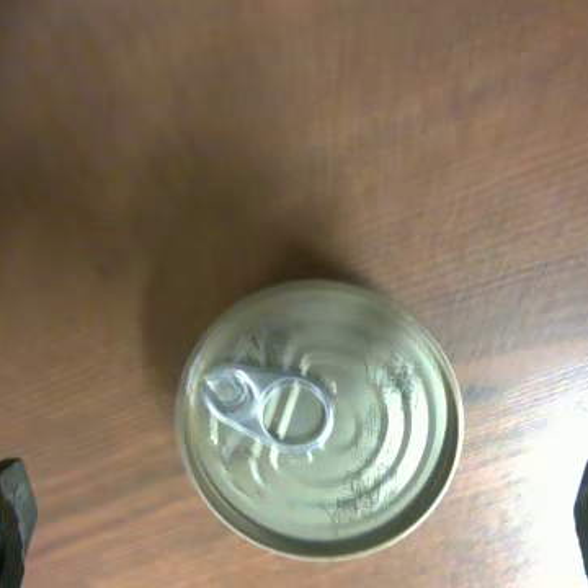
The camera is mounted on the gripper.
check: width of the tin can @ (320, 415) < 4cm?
no
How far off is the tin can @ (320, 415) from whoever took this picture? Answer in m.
The camera is 0.147m from the tin can @ (320, 415).
